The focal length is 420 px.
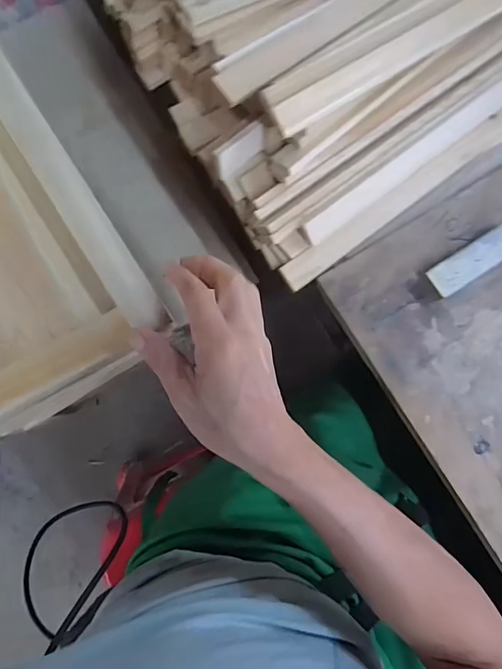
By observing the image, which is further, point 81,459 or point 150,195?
point 81,459

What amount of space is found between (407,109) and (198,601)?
487mm

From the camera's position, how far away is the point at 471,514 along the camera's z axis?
404mm

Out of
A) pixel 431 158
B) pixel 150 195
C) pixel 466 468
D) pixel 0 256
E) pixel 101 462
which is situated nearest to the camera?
pixel 0 256

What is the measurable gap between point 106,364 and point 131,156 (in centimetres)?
51.9

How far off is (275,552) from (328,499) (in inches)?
6.31

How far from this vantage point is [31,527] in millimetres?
999

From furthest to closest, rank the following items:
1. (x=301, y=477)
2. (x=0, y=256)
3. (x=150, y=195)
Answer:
(x=150, y=195) → (x=0, y=256) → (x=301, y=477)

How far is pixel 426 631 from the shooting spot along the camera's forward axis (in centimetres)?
28.1

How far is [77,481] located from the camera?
100.5cm

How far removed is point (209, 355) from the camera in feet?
0.825

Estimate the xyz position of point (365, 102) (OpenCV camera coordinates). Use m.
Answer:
(0.110, -0.224, 0.415)

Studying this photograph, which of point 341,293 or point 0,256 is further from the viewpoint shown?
point 341,293

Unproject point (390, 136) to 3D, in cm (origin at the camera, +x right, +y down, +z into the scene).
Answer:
(14.2, -20.3, 44.0)

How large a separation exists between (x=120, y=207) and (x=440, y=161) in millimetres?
449

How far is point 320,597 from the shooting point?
35.2 cm

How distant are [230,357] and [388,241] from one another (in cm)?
26.4

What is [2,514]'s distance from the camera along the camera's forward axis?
987mm

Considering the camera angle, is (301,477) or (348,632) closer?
(301,477)

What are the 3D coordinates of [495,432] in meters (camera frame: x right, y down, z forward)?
(0.238, 0.095, 0.419)

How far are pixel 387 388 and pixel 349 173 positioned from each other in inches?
8.59

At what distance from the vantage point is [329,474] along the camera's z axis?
0.915 feet

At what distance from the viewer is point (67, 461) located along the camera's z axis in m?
1.009
